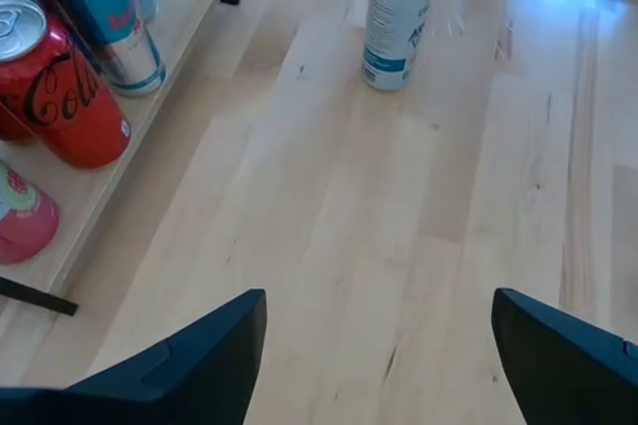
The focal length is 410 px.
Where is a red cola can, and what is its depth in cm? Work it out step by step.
Pixel: (24, 61)
Endpoints: (13, 110), (76, 47)
Apparent size = √((76 - 13)² + (110 - 47)²) = 89 px
Actual size ≈ 5.9 cm
Depth = focal length × actual size / apparent size = 410 × 5.9 / 89 = 27.2 cm
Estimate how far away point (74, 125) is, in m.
0.304
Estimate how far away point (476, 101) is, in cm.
45.8
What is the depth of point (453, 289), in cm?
37.6
